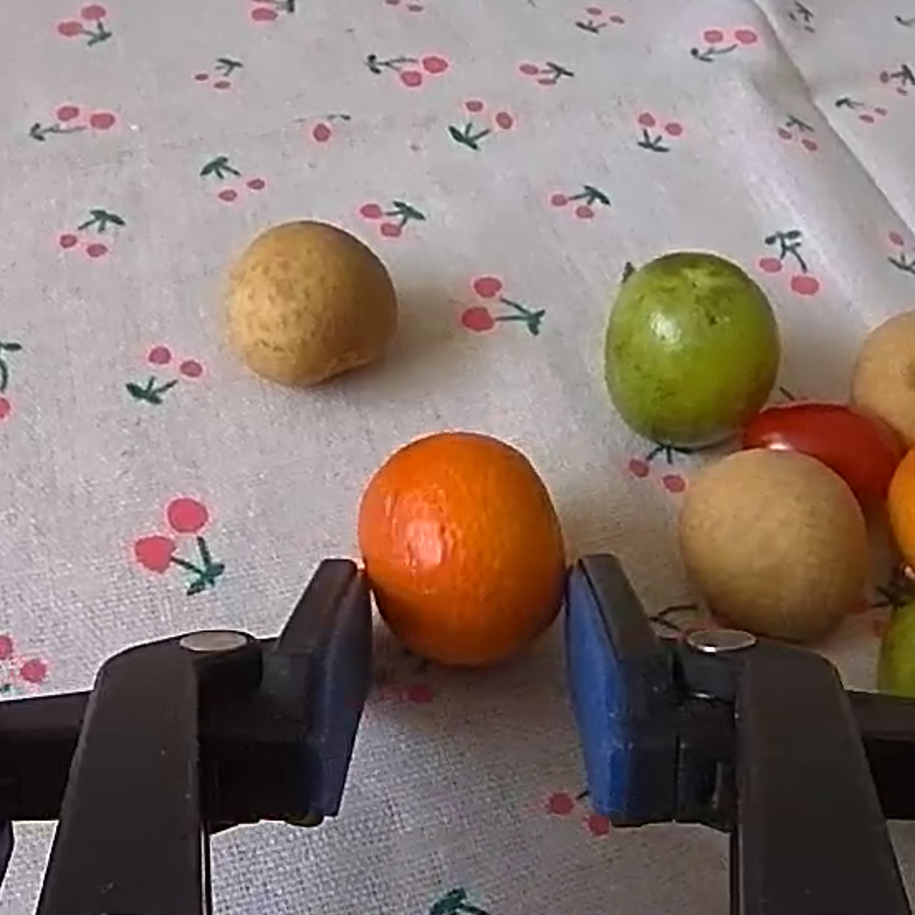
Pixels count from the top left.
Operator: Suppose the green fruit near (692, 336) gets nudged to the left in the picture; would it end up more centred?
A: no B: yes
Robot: B
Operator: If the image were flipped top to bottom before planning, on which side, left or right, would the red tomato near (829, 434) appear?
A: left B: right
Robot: B
